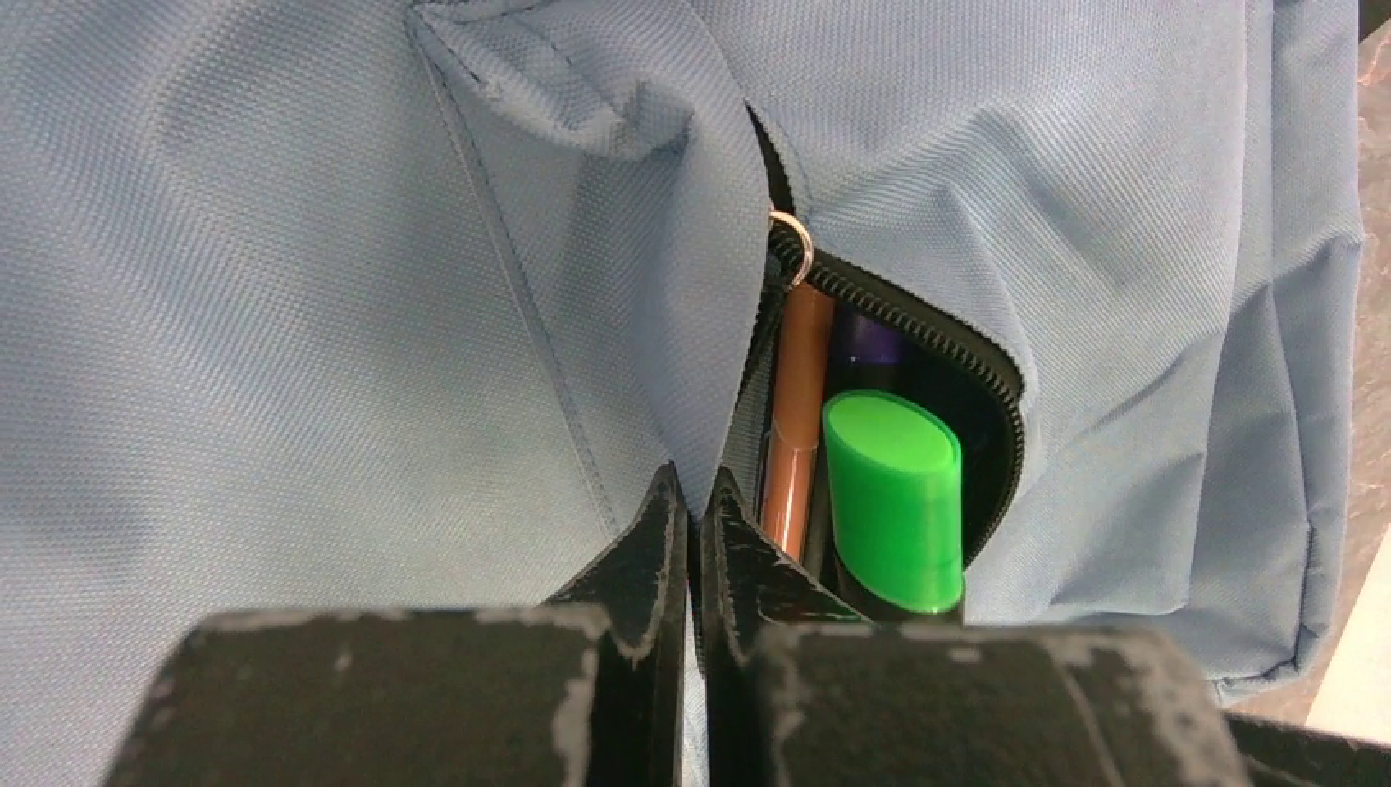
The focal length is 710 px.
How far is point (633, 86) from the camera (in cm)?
10.7
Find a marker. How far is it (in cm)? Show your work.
Pixel: (891, 443)
Edge pixels: (831, 506), (959, 505)
Size in the image = sqrt((959 - 831)^2 + (506 - 505)^2) = 128 px
Physical size ≈ 2.0 cm
Depth = focal length * physical size / size in the image = 710 * 2.0 / 128 = 11.1 cm
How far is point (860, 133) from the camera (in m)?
0.121
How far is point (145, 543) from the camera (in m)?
0.122
